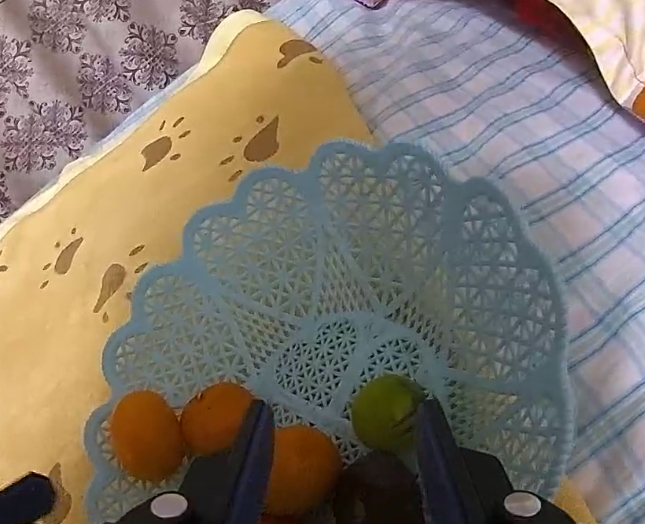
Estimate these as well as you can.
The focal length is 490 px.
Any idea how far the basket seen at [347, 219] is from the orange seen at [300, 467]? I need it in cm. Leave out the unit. 11.1
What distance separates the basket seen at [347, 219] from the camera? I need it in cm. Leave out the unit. 22.0
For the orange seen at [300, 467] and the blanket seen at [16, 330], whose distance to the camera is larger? blanket
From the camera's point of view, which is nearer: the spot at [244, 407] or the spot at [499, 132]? spot at [244, 407]
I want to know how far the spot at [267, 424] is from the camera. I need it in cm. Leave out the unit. 11.0
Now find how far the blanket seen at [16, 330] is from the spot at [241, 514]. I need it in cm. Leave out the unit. 41.7
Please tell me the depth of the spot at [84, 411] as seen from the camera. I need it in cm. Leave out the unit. 28.0
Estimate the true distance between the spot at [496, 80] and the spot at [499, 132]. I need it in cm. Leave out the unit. 5.7
